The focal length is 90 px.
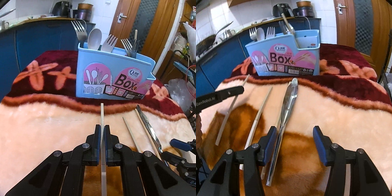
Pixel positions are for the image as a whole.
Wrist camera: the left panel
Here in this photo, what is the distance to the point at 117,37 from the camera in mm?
1134

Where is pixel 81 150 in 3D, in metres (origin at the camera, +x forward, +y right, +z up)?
(0.069, -0.015, -0.044)

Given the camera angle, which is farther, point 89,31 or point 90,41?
point 89,31

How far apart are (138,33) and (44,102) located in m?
1.447

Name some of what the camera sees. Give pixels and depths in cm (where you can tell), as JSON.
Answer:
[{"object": "wooden door", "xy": [150, 22]}, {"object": "blue kitchen counter", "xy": [29, 42]}, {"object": "blue utensil box", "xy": [114, 77], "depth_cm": 17.3}, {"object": "pale chopstick", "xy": [102, 116]}]

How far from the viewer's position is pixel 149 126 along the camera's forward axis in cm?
17.3

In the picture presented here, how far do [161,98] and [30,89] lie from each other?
385mm

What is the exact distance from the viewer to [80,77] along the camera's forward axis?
0.172 metres

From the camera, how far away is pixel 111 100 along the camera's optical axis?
21.1 cm

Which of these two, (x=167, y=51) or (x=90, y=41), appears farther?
(x=167, y=51)

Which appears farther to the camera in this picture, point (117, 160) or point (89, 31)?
point (89, 31)

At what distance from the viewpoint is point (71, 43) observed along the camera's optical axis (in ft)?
3.020

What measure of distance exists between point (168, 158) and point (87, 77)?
21.5cm

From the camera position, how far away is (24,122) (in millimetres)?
127

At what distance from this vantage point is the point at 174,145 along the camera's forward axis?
0.439 ft

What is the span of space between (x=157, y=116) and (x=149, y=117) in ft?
0.105

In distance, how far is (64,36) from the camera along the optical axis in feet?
2.482

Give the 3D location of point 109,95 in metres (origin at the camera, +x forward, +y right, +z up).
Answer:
(0.206, 0.026, 0.005)
